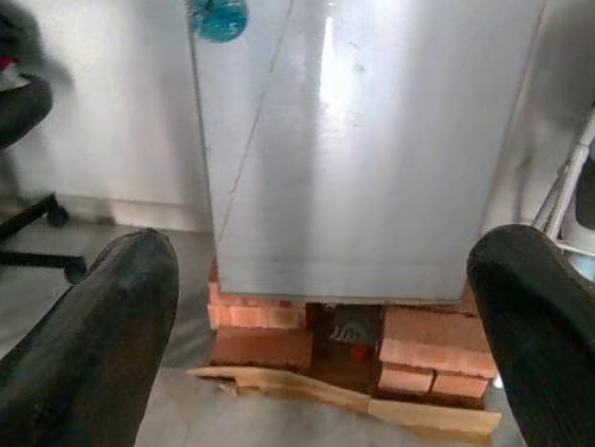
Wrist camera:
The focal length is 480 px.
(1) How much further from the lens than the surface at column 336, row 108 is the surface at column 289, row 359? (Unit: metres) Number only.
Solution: 0.265
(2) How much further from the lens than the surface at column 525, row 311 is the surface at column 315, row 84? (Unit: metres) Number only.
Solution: 0.562
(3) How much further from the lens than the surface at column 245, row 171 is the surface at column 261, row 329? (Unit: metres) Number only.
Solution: 0.261
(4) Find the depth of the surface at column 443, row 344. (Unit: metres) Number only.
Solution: 0.819
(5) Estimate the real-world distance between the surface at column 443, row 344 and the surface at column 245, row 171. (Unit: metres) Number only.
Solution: 0.444
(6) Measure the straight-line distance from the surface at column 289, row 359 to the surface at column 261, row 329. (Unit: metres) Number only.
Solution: 0.096
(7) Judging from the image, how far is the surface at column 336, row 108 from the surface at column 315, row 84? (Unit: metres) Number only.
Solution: 0.043
